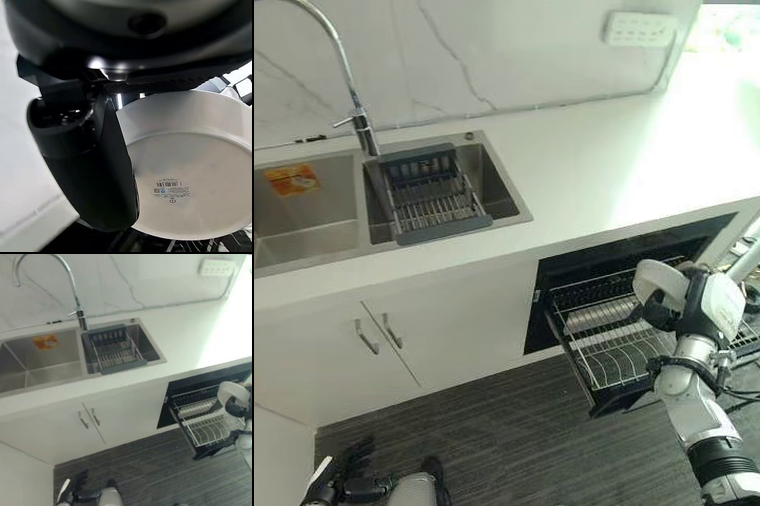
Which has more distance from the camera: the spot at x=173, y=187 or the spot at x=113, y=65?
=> spot at x=173, y=187
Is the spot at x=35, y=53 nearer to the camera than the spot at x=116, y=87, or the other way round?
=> spot at x=35, y=53
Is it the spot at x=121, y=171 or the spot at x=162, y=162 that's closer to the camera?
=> spot at x=121, y=171
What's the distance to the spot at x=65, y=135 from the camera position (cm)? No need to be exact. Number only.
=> 5
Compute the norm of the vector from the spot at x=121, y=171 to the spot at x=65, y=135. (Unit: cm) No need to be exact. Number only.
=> 3
